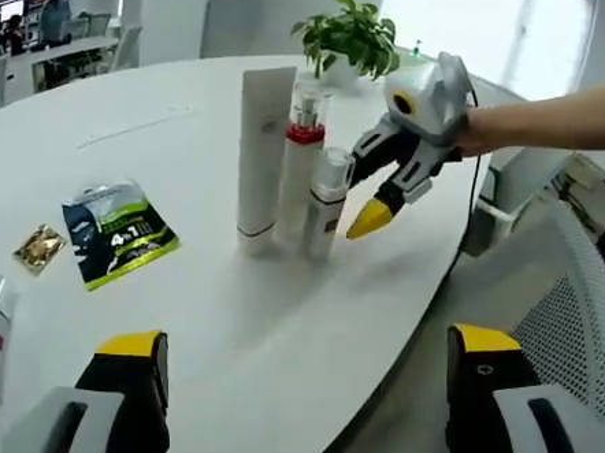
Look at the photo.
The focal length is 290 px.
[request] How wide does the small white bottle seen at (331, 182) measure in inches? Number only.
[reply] 1.2
